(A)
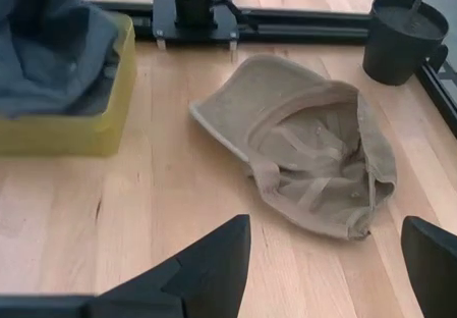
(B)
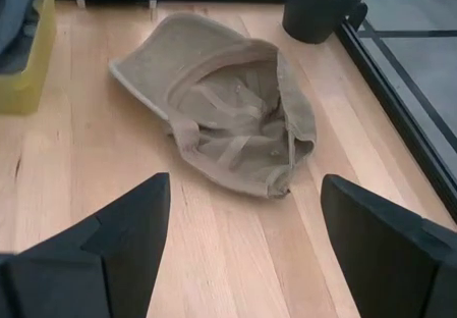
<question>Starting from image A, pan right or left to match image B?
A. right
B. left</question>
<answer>A</answer>
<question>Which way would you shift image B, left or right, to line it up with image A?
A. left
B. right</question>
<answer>B</answer>
